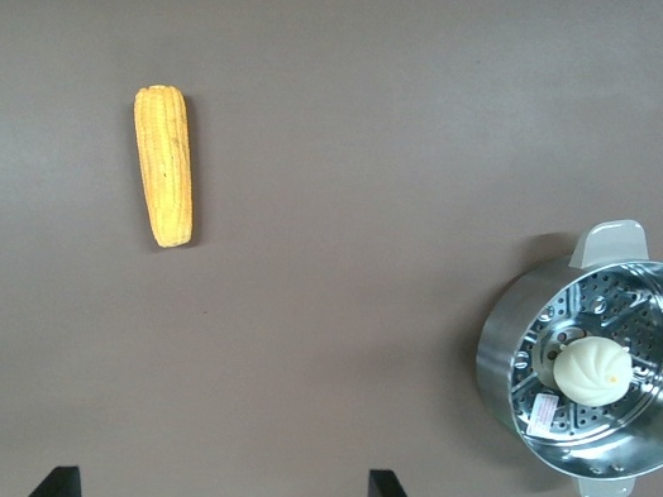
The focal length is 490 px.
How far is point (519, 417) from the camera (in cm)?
58.5
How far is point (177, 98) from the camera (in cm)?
46.7
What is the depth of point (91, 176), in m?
0.517
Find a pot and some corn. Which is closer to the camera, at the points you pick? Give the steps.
Pot: pixel (602, 291), depth ≈ 55.1 cm
Corn: pixel (161, 118), depth ≈ 46.2 cm
Comparison: 46.2 < 55.1
Closer: corn
